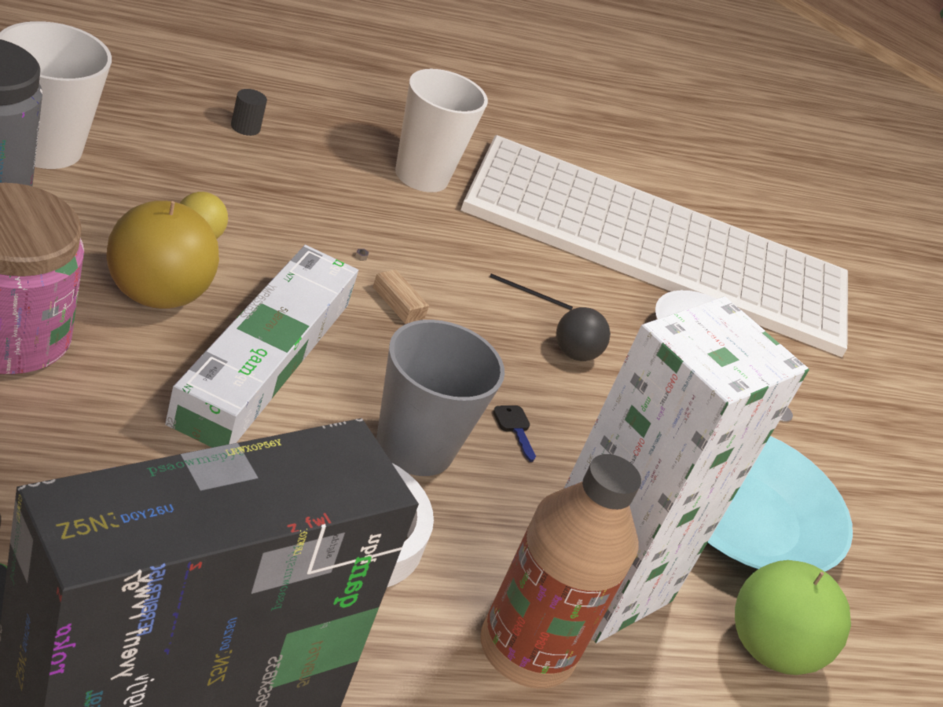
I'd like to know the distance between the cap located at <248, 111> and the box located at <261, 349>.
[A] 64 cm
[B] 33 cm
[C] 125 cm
B

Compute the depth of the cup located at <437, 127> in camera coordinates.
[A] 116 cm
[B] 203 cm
A

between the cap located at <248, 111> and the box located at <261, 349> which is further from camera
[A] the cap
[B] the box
A

